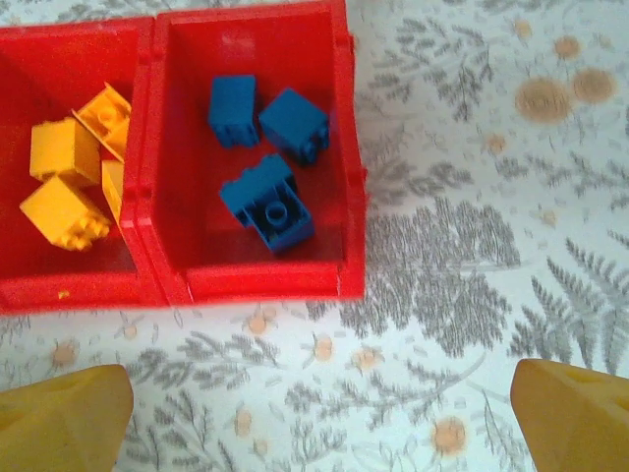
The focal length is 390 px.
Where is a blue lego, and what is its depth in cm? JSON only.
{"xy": [232, 100], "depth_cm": 27.1}
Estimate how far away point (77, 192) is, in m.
0.271
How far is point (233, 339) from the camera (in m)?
0.260
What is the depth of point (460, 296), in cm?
25.8
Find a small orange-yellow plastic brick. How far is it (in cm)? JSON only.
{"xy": [64, 215], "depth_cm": 25.4}
